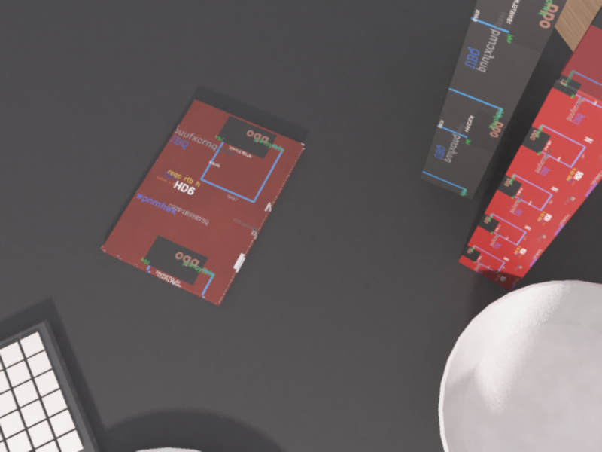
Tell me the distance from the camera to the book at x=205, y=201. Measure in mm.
That's 715 mm.
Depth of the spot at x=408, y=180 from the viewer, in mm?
Depth: 734 mm.
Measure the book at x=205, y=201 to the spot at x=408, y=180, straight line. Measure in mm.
Best guess: 201 mm.
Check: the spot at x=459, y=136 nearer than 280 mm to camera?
No.
